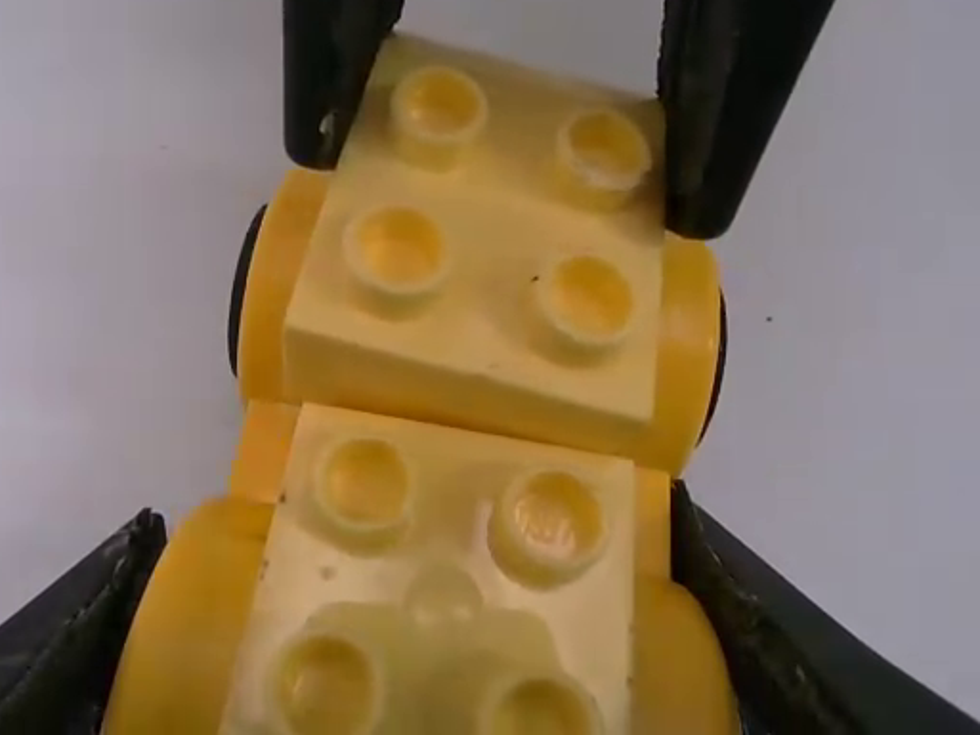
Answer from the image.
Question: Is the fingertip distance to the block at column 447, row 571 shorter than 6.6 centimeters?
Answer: yes

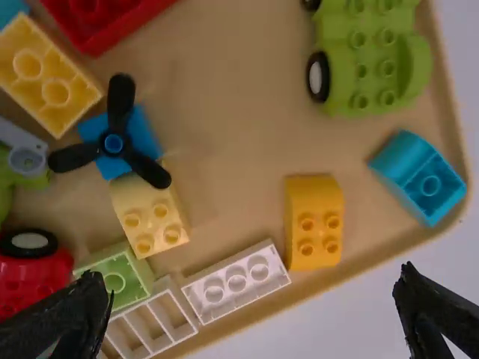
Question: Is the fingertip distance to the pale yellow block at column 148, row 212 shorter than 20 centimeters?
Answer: yes

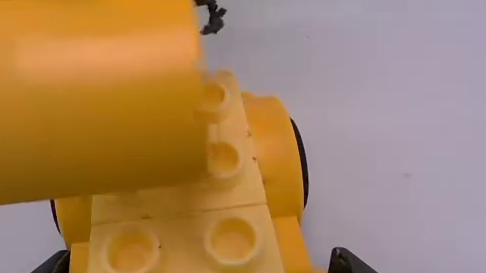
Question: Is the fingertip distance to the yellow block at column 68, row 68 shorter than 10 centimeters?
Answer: yes

